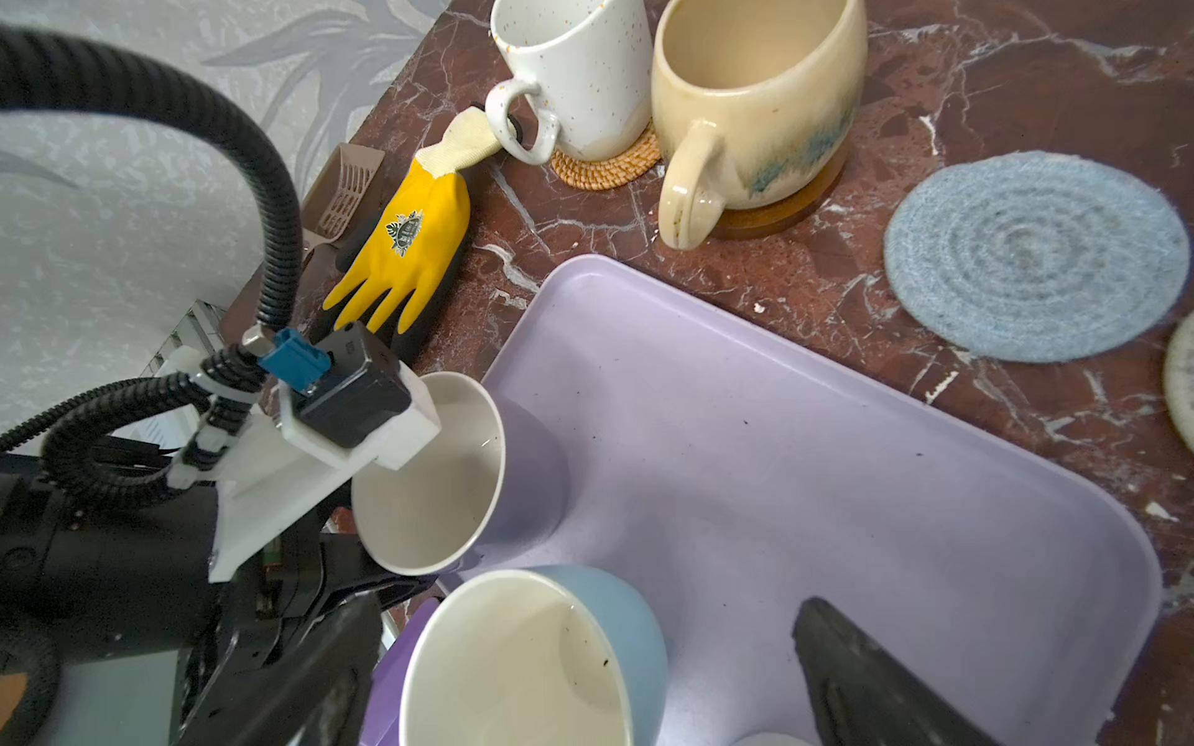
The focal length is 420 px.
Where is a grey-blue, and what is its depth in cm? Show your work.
Location: (1032, 259)
Endpoints: (1037, 150), (1037, 363)
Apparent size = 363 − 150 = 213 px
Physical size ≈ 10.6 cm
Depth = focal length × physical size / apparent size = 420 × 10.6 / 213 = 20.9 cm
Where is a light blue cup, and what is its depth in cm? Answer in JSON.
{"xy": [529, 658], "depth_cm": 20.8}
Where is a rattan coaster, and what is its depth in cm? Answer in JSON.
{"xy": [606, 167], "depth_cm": 31.7}
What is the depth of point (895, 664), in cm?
7.1
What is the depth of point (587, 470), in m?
0.256
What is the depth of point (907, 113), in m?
0.249
